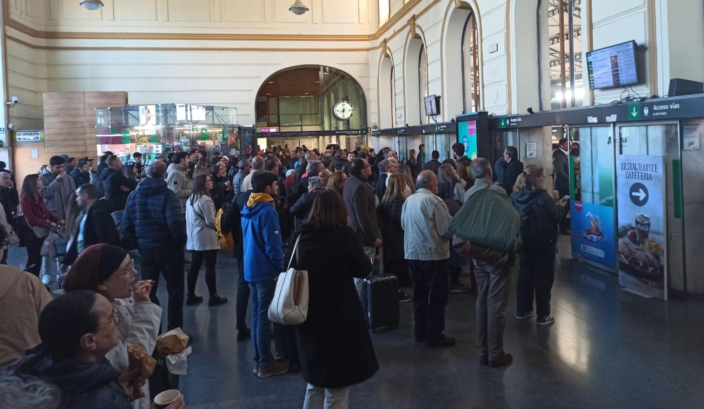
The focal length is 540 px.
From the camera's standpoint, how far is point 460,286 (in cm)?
670

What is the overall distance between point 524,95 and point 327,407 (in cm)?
850

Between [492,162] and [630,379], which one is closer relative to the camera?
[630,379]

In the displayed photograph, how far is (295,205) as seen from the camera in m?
5.69

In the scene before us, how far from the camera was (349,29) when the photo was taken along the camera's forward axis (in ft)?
70.5

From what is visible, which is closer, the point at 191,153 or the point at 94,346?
the point at 94,346

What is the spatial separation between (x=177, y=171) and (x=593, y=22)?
20.2ft

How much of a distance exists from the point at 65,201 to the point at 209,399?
6.10 meters

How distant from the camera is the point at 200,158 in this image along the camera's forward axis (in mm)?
8109

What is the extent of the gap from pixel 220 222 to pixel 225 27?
17345 mm

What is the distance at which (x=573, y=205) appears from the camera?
7789mm

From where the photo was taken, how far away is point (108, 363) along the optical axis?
1.68 m

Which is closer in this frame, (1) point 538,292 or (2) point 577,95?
(1) point 538,292

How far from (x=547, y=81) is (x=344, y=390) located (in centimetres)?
864

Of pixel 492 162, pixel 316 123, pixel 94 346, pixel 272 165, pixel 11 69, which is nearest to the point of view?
pixel 94 346

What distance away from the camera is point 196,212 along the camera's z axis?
19.7 ft

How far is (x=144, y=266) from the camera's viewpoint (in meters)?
5.03

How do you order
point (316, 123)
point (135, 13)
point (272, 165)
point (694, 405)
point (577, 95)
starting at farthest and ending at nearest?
point (316, 123)
point (135, 13)
point (577, 95)
point (272, 165)
point (694, 405)

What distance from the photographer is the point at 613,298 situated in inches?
239

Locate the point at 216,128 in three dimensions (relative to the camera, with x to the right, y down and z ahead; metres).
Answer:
(-3.65, -2.05, 14.40)

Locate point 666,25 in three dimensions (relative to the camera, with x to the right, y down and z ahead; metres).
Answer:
(3.58, -2.04, 6.11)

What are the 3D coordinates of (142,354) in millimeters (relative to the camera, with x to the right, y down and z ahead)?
(-803, 574, 2053)

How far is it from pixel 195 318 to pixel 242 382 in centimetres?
190
